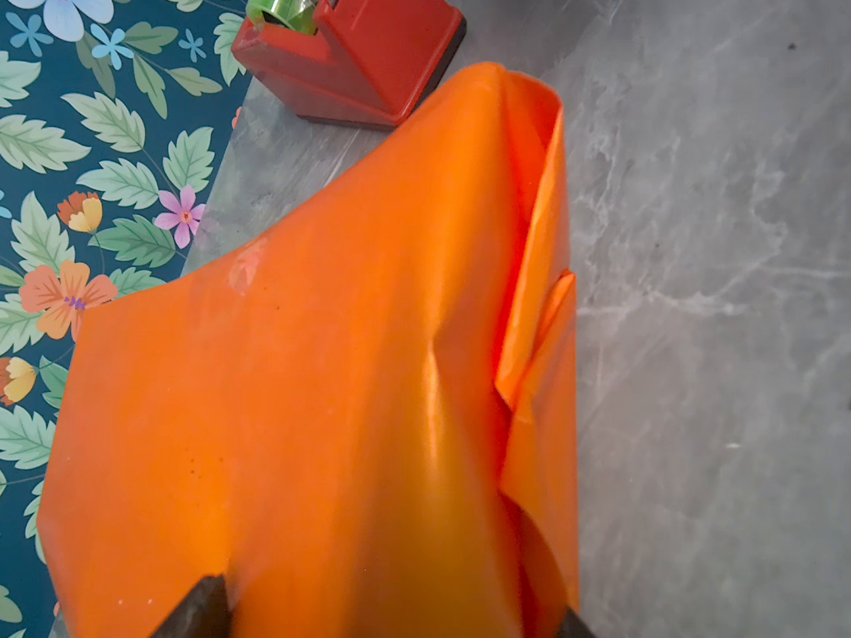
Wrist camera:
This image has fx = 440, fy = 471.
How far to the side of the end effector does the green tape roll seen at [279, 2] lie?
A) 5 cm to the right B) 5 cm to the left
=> B
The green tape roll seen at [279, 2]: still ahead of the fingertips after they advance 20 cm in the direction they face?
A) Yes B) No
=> A
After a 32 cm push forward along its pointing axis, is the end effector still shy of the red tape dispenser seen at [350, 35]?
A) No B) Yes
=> A
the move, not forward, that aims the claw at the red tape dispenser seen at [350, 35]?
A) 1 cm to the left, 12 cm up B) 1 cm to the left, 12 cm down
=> A
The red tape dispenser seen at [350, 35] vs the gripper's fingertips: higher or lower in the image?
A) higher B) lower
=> A
